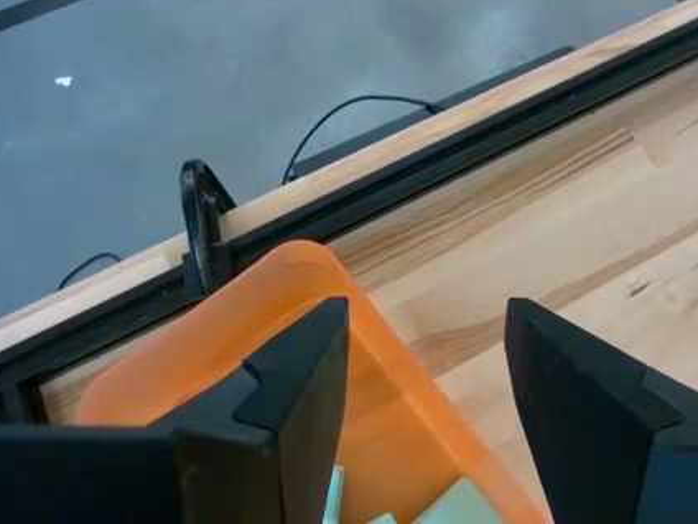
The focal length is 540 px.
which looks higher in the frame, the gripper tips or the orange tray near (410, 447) The gripper tips.
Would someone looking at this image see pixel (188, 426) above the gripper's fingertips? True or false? False.
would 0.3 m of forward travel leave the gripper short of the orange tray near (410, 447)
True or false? False.
